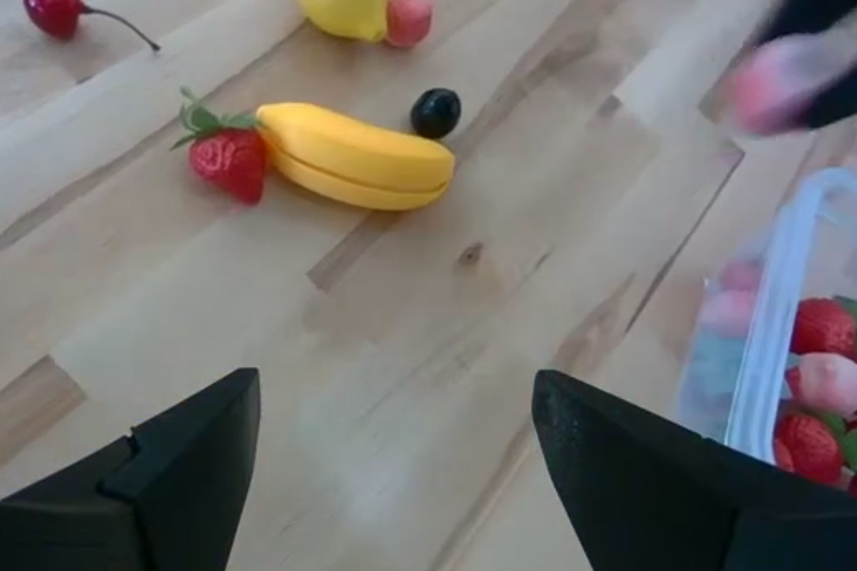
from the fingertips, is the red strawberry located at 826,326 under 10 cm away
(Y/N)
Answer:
N.
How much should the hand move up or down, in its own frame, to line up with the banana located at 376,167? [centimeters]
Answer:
up: 3.0
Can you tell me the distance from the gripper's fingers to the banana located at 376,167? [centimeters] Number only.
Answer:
14.0
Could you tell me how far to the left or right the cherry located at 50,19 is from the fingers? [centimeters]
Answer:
left: 14.1
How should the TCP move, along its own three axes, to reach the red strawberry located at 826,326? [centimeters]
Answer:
right: 22.5, down: 4.7, forward: 14.6
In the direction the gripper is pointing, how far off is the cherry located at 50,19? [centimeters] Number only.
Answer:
16.1
